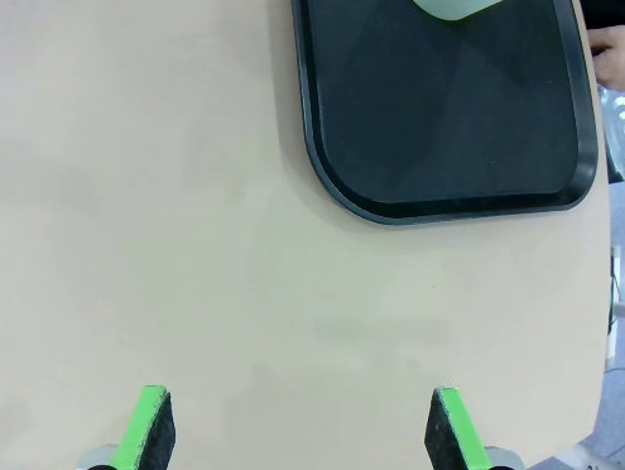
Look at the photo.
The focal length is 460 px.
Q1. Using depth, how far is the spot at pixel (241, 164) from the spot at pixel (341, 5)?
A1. 0.131 m

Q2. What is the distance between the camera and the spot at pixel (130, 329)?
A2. 0.259 m

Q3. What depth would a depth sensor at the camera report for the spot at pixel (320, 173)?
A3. 0.276 m

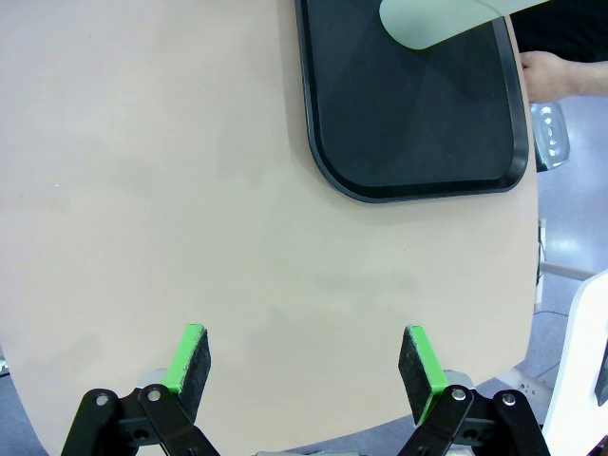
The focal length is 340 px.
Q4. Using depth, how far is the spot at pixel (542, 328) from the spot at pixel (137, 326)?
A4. 2.063 m

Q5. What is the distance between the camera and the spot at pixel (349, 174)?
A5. 0.289 m

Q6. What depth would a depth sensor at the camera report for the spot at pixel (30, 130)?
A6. 0.216 m

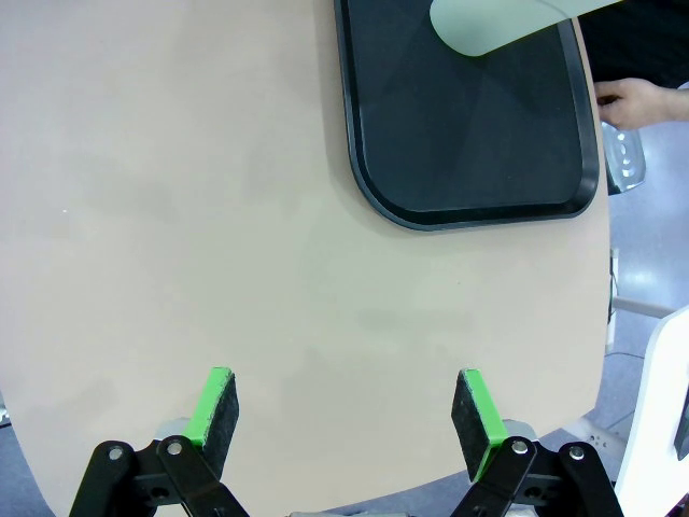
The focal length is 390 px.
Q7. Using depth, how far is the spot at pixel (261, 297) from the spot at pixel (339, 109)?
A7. 0.151 m

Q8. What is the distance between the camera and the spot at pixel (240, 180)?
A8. 0.262 m

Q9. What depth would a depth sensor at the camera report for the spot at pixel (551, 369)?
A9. 0.361 m

